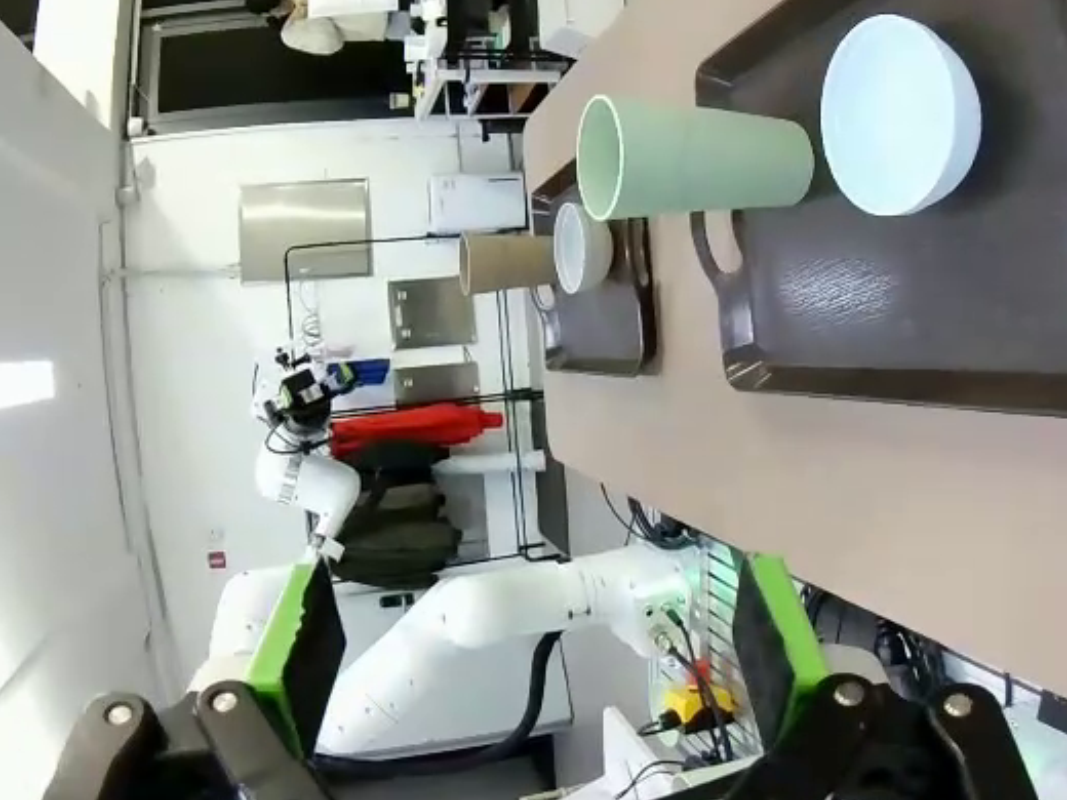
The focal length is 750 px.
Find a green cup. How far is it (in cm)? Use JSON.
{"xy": [694, 161], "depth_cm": 47.0}
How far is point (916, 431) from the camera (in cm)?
43.6
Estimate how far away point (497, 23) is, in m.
3.54
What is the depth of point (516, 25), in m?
3.55
